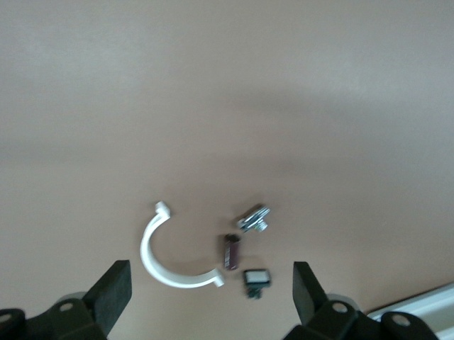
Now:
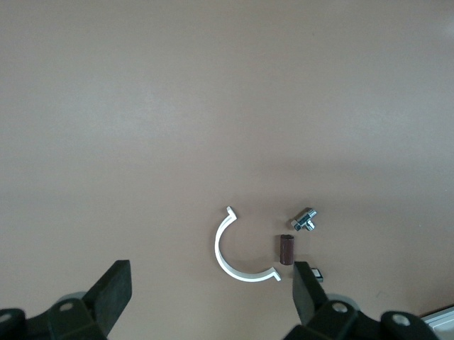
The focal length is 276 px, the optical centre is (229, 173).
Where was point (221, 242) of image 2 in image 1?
[152, 242]
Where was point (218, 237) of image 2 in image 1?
[147, 237]
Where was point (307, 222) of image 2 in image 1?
[258, 221]
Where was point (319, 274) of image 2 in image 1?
[268, 276]
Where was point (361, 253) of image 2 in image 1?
[316, 253]
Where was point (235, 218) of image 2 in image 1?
[169, 216]
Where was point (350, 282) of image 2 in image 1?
hidden
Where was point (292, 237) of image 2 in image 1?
[239, 238]
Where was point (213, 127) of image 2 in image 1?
[136, 97]
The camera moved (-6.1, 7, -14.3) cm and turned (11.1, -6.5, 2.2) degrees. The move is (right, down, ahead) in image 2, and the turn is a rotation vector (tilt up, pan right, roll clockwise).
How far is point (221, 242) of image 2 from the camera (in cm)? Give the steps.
Match in image 1: (152, 242)
Lens distortion: small
Without the rotation = (152, 242) rotated by (-11.1, 6.5, -2.2) degrees = (185, 302)
Shift in y = 302 - 242 = 60 px
Pixels from centre = 302 - 173 = 129 px
Depth = (focal length * move down - pixels from centre * move ahead) / shift = (276 * 7 - 129 * (-14.3)) / 60 = (1932 - (-1844.7)) / 60 = 3776.7 / 60 = 62.9 cm
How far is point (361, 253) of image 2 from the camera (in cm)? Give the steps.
Match in image 1: (316, 253)
Lens distortion: small
Without the rotation = (316, 253) rotated by (-11.1, 6.5, -2.2) degrees = (365, 316)
Shift in y = 316 - 253 = 63 px
Pixels from centre = 316 - 173 = 143 px
Depth = (focal length * move down - pixels from centre * move ahead) / shift = (276 * 7 - 143 * (-14.3)) / 63 = (1932 - (-2044.9)) / 63 = 3976.9 / 63 = 63.1 cm
